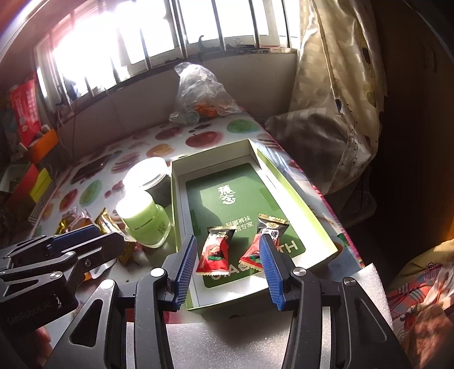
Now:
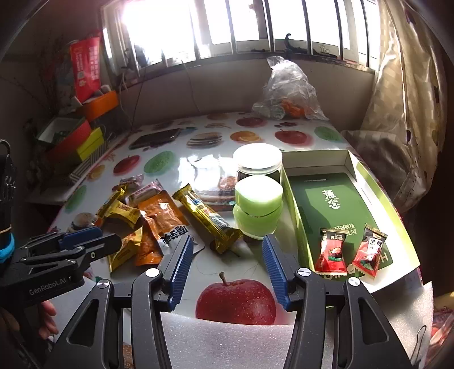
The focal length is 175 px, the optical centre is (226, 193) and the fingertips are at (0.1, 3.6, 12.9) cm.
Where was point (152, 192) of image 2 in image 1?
[82, 221]
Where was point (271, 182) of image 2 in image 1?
[144, 196]
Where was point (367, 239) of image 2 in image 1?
[260, 231]
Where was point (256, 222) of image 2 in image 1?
[140, 233]
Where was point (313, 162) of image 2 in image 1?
[212, 160]
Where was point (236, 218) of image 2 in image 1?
[129, 232]
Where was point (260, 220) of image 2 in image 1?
[139, 231]
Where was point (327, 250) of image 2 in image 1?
[207, 250]
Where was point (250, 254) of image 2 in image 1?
[146, 261]
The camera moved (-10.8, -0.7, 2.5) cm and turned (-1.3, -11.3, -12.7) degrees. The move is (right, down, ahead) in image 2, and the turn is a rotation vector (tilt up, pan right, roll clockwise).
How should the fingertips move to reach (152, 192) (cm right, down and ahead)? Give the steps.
In image 1: (82, 221)
Lens distortion: too large to triangulate
Depth ~ 29.2 cm
Right of the camera ~ -13.1 cm
Down from the camera ~ -0.2 cm
From the fingertips = (right, down, depth) - fingertips = (-13.1, -0.2, 29.2) - (0.1, 3.6, 12.9) = (-13.2, -3.8, 16.3) cm
Between the fingers? no
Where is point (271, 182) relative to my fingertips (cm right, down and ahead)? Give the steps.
In image 1: (144, 196)
Lens distortion: too large to triangulate
Depth ~ 19.0 cm
Right of the camera ~ 5.1 cm
Down from the camera ~ -1.2 cm
From the fingertips = (right, down, depth) - fingertips = (5.1, -1.2, 19.0) - (0.1, 3.6, 12.9) = (5.0, -4.8, 6.1) cm
Between the fingers? no
